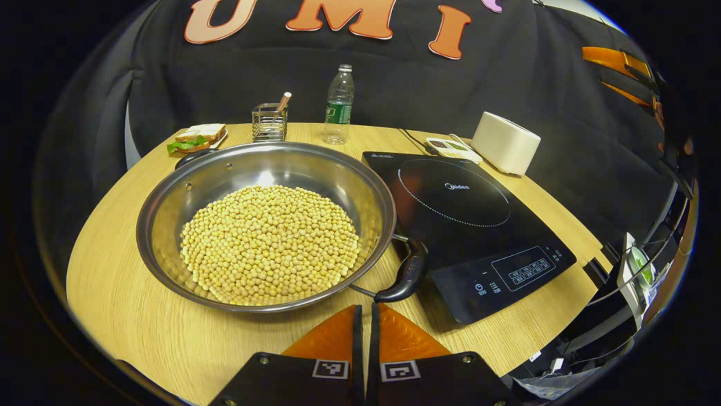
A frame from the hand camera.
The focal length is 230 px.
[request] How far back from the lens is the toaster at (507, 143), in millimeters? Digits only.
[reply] 498
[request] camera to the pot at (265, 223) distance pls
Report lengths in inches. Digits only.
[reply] 9.4
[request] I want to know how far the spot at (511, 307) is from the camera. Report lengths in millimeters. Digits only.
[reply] 197
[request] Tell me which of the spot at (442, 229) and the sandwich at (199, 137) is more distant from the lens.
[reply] sandwich at (199, 137)
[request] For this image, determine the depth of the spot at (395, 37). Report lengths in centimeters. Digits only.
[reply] 55.9
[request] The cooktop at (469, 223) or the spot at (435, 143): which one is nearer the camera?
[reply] cooktop at (469, 223)
